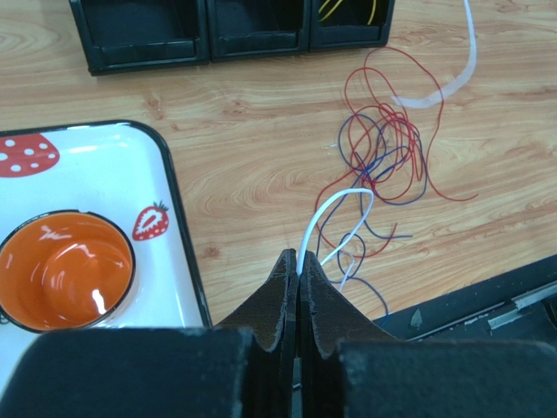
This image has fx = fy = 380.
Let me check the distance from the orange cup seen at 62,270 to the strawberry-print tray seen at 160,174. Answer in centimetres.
12.3 centimetres

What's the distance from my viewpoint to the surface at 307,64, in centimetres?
48.7 centimetres

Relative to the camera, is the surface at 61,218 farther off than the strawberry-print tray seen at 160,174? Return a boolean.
false

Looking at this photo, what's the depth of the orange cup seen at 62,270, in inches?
13.3 inches

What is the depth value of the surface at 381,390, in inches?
1.2 inches

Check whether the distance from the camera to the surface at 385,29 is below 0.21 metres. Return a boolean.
false

